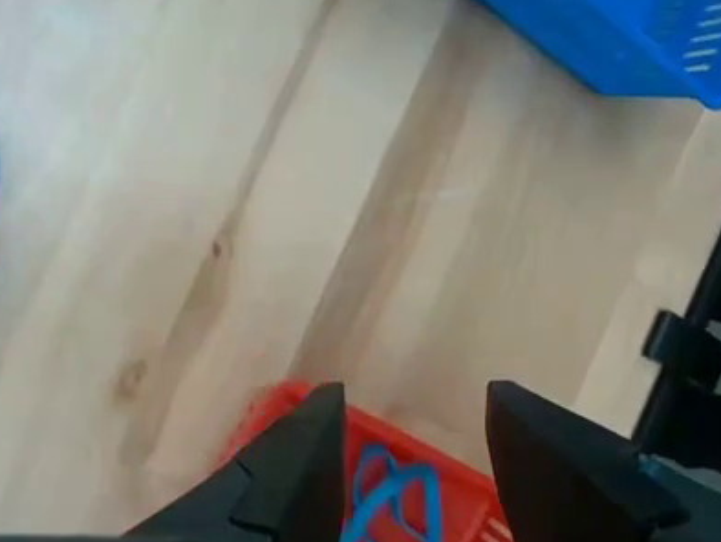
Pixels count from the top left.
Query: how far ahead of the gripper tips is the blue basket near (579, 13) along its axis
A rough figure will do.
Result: The blue basket: 13 cm.
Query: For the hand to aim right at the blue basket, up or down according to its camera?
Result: Up, in its own frame.
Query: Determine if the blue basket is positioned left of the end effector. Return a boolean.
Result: False
